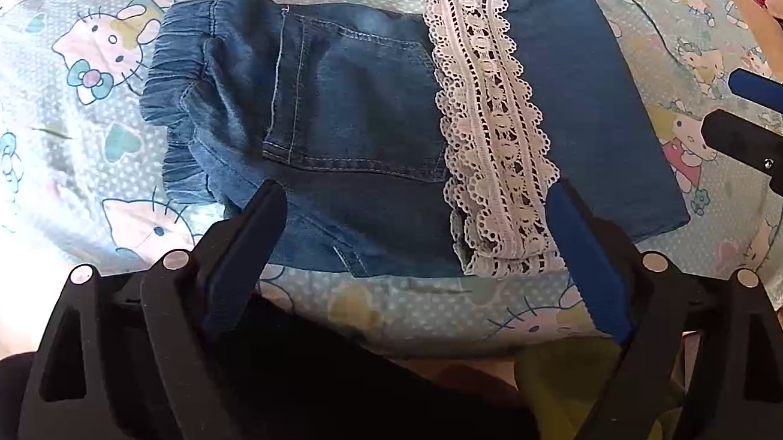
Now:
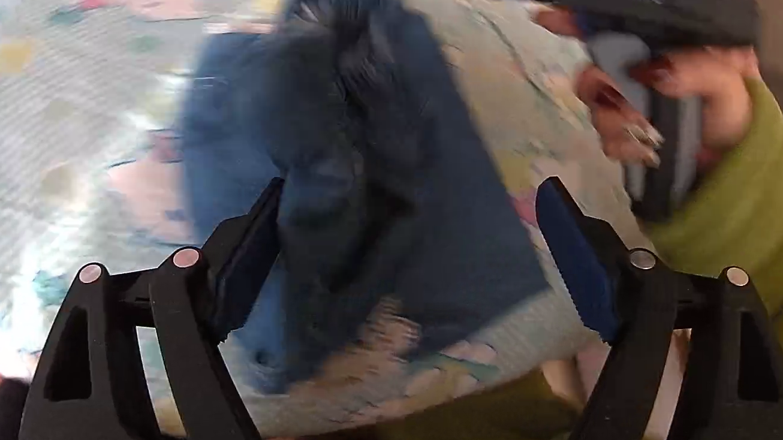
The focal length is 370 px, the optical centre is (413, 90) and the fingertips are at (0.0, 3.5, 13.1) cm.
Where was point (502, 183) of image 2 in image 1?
[653, 128]
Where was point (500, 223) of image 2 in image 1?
[651, 162]
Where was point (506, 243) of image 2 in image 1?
[655, 179]
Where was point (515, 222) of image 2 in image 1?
[663, 162]
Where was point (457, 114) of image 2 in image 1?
[618, 69]
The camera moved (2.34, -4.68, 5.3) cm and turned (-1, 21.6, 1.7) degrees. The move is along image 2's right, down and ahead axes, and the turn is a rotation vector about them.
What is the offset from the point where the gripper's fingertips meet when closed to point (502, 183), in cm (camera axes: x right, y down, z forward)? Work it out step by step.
In image 1: (653, 128)
Lens distortion: noticeable, but triangulation still works here
Corrected for the turn = (653, 128) rotated by (1, -21.6, -1.7) degrees = (488, 112)
Disparity in y = 112 - 183 = -71 px
Pixels from centre = 112 - 90 = 22 px
Depth = (focal length · move down - pixels from centre · move ahead) / disparity = (370 · (-4.68) - 22 · 5.3) / (-71) = (-1731.6 - 116.6) / (-71) = -1848.2 / (-71) = 26.0 cm
Right of the camera ≈ 6.5 cm
Down from the camera ≈ 6.8 cm
From the fingertips = (right, down, depth) - fingertips = (6.5, 6.8, 26.0) - (0.0, 3.5, 13.1) = (6.5, 3.3, 12.9) cm
Between the fingers? no
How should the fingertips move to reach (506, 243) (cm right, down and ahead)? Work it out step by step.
In image 1: (655, 179)
Lens distortion: noticeable, but triangulation still works here
Corrected for the turn = (655, 179) rotated by (1, -21.6, -1.7) degrees = (490, 155)
Disparity in y = 155 - 243 = -88 px
Pixels from centre = 155 - 90 = 65 px
Depth = (focal length · move down - pixels from centre · move ahead) / disparity = (370 · (-4.68) - 65 · 5.3) / (-88) = (-1731.6 - 344.5) / (-88) = -2076.1 / (-88) = 23.6 cm
Right of the camera ≈ 6.4 cm
Down from the camera ≈ 10.6 cm
From the fingertips = (right, down, depth) - fingertips = (6.4, 10.6, 23.6) - (0.0, 3.5, 13.1) = (6.4, 7.1, 10.5) cm
Between the fingers? no
